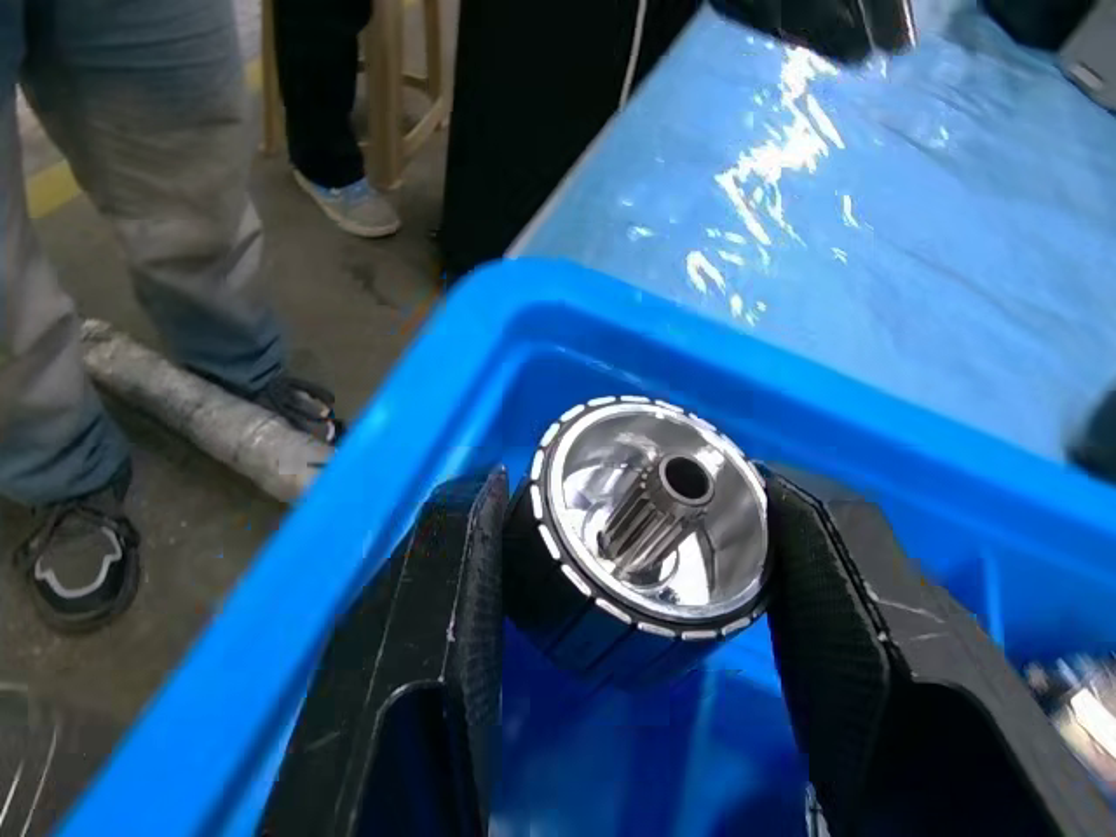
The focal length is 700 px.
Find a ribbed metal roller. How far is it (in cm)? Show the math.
Location: (637, 522)
Edges: (631, 396), (640, 684)
Size in the image = √((640 − 631)² + (684 − 396)²) = 288 px
Real size ≈ 3.7 cm
Depth = focal length × real size / size in the image = 700 × 3.7 / 288 = 9.0 cm
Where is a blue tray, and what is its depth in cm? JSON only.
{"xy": [694, 759], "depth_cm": 12.7}
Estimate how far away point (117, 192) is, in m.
0.695
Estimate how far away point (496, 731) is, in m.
0.072
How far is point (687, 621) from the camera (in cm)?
7.9
